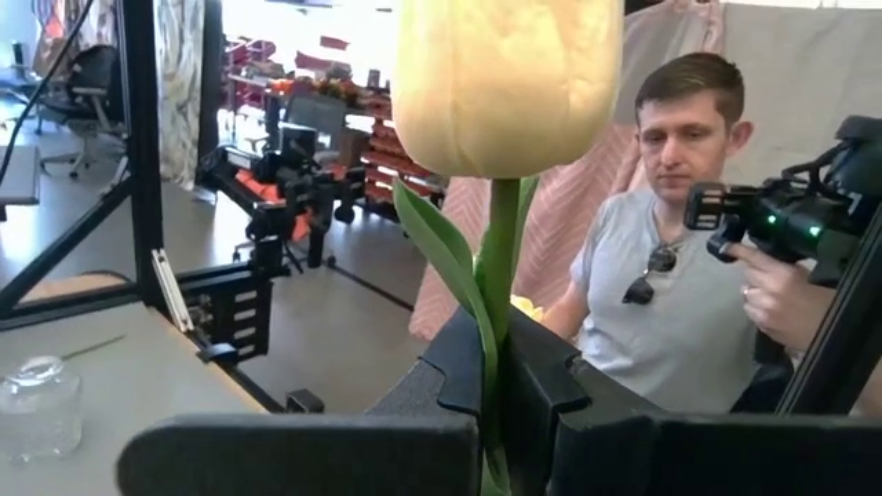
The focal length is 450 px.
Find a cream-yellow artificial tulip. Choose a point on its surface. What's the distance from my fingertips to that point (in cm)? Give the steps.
Where the fingertips would meet: pixel (486, 330), depth ≈ 11.0 cm
Cream-yellow artificial tulip: pixel (506, 80), depth ≈ 7.2 cm
Ahead = object depth − fingertip depth = 7.2 − 11.0 = -3.8 cm
Right of the fingertips ≈ 0.0 cm
Down from the fingertips ≈ -4.7 cm
Straight-line distance = √(ahead² + right² + down²) = √((-3.8)² + 0.0² + (-4.7)²) = 6.0 cm
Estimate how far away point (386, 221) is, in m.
4.301
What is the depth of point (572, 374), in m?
0.069
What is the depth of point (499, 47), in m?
0.071
